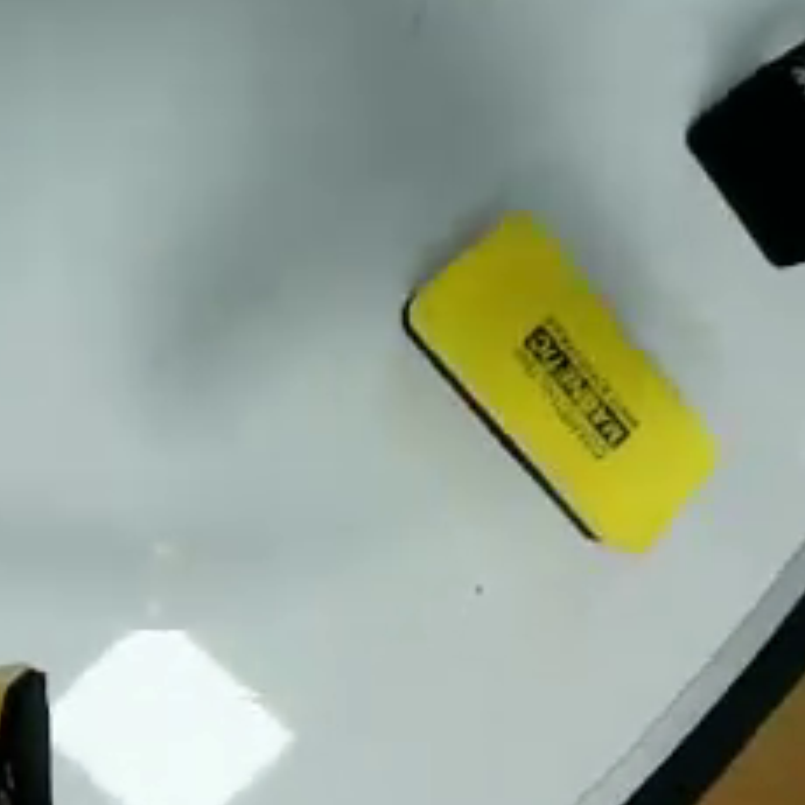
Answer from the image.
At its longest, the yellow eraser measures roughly 11 centimetres.
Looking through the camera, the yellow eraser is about 22 centimetres away.
